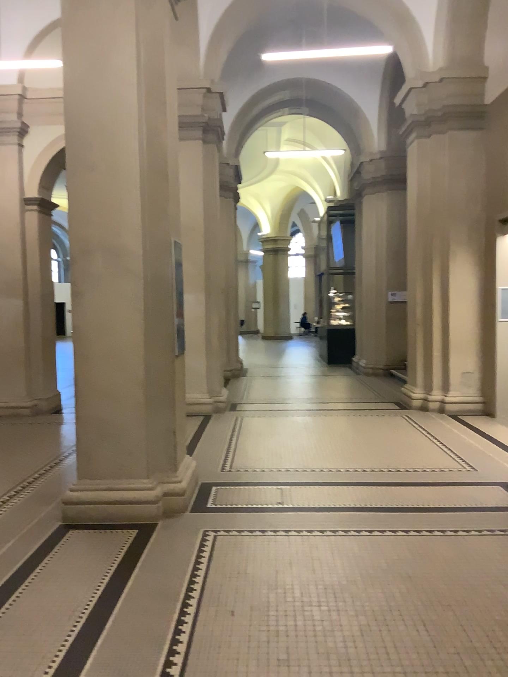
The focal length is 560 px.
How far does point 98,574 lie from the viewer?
10.6 feet

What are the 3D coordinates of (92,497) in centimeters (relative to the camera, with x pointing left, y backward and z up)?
(116, -406, -120)

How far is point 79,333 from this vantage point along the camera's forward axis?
13.6 ft

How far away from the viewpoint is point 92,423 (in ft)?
13.6

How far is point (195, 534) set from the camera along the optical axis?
3.80 m

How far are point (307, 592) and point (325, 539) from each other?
715mm

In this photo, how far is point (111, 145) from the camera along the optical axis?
13.4 feet

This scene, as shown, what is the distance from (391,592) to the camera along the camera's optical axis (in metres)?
3.00

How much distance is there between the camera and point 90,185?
4070 mm

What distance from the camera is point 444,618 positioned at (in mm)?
2748

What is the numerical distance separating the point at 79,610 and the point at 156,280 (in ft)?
7.56

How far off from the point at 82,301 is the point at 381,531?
2.67 m

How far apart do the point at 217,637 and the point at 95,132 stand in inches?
132

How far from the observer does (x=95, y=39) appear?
4.04 metres

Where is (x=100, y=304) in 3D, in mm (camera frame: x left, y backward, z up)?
(1112, -4105, 197)

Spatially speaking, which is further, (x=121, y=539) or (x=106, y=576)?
(x=121, y=539)

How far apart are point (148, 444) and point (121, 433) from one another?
211 millimetres

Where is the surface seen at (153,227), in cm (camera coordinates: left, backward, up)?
(75, -425, 78)

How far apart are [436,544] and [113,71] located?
3.95 metres
